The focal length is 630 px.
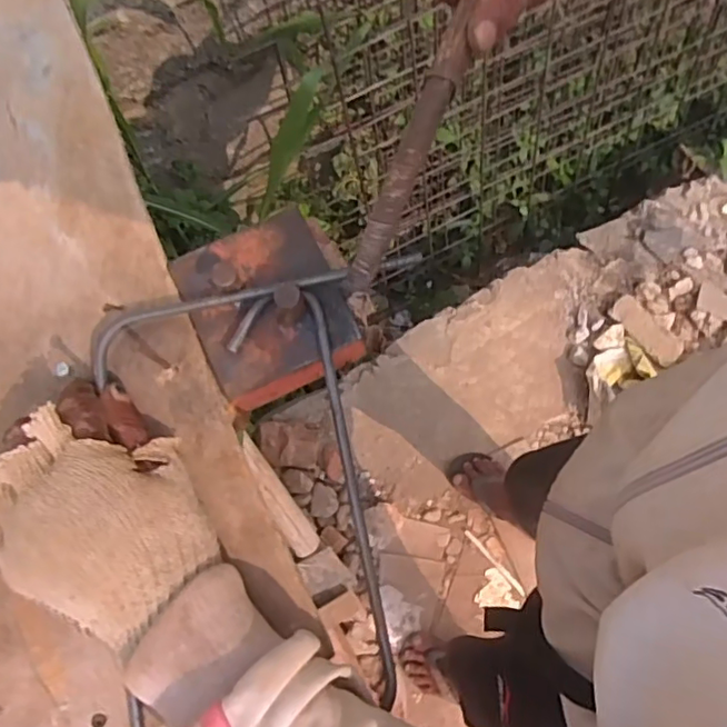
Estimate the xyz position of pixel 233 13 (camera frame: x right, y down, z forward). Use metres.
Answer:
(-0.246, -0.663, 1.189)

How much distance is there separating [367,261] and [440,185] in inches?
56.05

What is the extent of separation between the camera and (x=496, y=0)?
36.8cm

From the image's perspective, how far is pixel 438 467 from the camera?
52.59 inches

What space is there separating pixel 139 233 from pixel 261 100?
118.0 cm

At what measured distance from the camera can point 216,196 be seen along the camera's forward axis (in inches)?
60.61

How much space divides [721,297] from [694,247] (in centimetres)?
13.4

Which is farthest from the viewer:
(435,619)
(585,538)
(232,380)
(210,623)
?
(435,619)

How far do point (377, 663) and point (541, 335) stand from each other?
77.8 cm

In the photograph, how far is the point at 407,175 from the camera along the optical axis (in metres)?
0.350

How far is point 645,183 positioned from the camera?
6.333ft

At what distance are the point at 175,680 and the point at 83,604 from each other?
2.28 inches

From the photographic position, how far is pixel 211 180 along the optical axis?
1.517 meters

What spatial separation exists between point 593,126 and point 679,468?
1694 mm

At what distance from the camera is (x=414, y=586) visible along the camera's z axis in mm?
1288

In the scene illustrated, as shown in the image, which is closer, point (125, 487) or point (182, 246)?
point (125, 487)

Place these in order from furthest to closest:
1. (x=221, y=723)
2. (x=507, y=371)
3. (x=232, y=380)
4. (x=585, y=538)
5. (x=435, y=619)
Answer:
(x=507, y=371), (x=435, y=619), (x=585, y=538), (x=232, y=380), (x=221, y=723)

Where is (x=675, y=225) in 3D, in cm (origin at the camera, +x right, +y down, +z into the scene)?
(73.0, -32.4, 146.9)

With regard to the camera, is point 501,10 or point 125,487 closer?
point 125,487

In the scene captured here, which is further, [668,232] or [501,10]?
[668,232]

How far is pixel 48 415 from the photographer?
0.304 meters

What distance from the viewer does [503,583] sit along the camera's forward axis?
1.301 m

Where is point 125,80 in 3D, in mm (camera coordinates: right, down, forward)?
(-443, -526, 1166)
